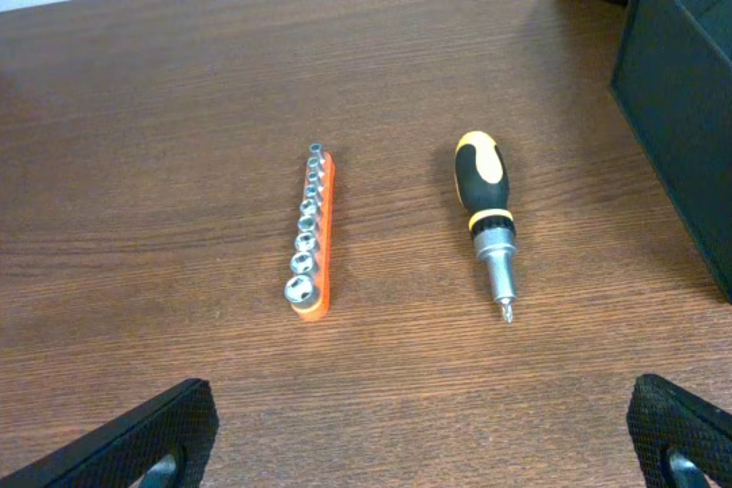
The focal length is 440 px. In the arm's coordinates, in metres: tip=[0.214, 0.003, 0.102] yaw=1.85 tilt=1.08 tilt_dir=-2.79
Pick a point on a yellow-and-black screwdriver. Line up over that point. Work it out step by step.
Yellow-and-black screwdriver: at (480, 168)
Where the gripper would land: (455, 478)
Error right in the image ≈ 0.021 m
Error up in the image ≈ 0.152 m
Image right, in the arm's axes = (cos(yaw), sin(yaw)) = (cos(1.85), sin(1.85)) = (-0.276, 0.961)
Image up, in the arm's axes = (-sin(yaw), cos(yaw)) = (-0.961, -0.276)
Move = error right · image right + error up · image up = 0.021 · (-0.276, 0.961) + 0.152 · (-0.961, -0.276) = (-0.152, -0.022) m
Target = tip + move = (0.214, 0.003) + (-0.152, -0.022) = (0.062, -0.019) m
Distance to move = √((-0.152)² + (-0.022)²) = 0.154 m
Lined up before moving (within 0.02 m)? 0.154 ≥ 0.02, so no
